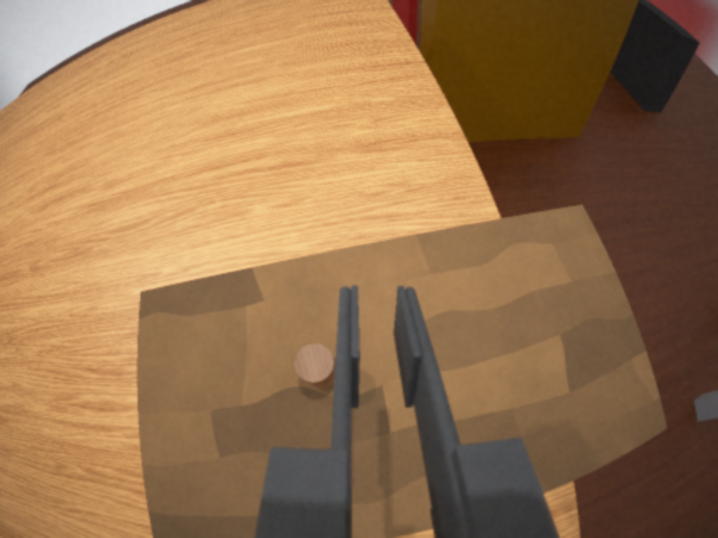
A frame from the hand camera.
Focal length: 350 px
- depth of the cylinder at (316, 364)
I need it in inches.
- around 8.5in
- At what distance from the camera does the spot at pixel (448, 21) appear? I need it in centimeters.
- around 95.5cm
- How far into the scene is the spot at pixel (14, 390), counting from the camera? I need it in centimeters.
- around 24.4cm
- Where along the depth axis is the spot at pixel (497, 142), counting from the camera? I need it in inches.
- around 59.5in
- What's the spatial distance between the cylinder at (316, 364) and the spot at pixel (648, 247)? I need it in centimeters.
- around 168.4cm
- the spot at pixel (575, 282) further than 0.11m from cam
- yes
